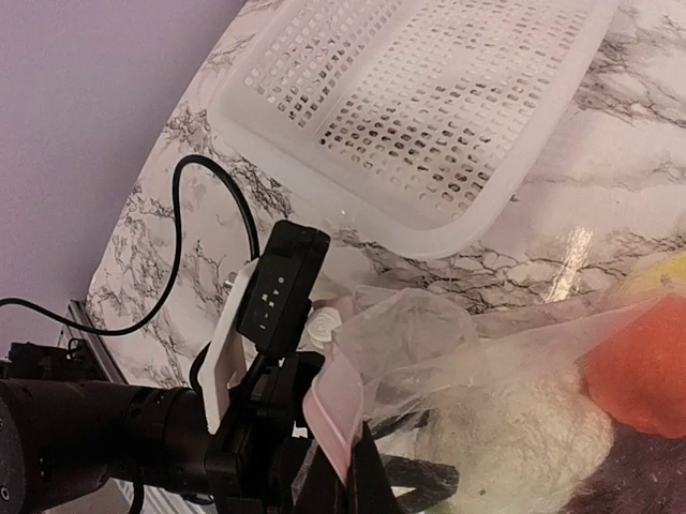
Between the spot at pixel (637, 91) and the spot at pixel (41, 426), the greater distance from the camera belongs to the spot at pixel (637, 91).
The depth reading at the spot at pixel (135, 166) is sixty-two centimetres.
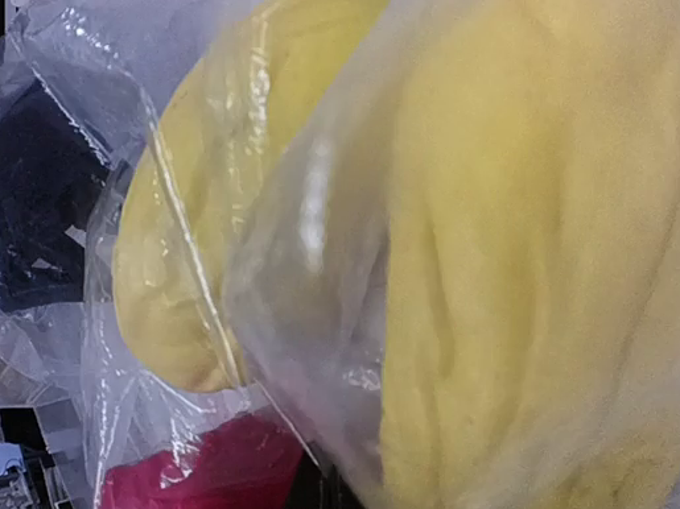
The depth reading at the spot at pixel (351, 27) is ten centimetres.
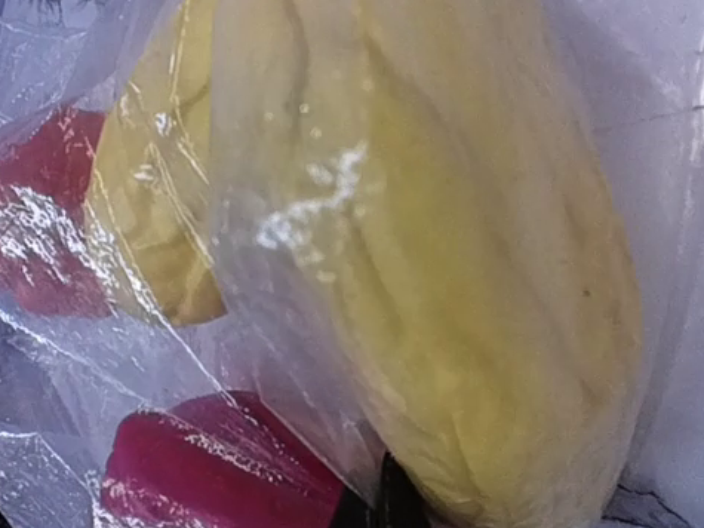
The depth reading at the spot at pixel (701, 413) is eight centimetres.
